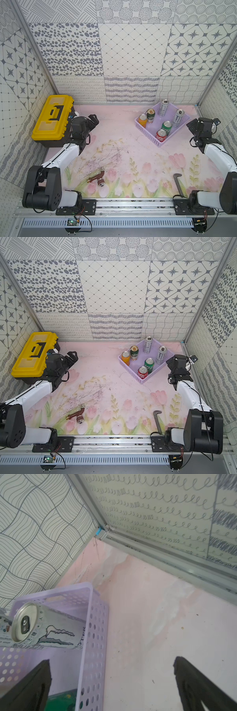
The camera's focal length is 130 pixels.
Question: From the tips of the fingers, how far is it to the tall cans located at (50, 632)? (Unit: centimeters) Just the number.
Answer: 13

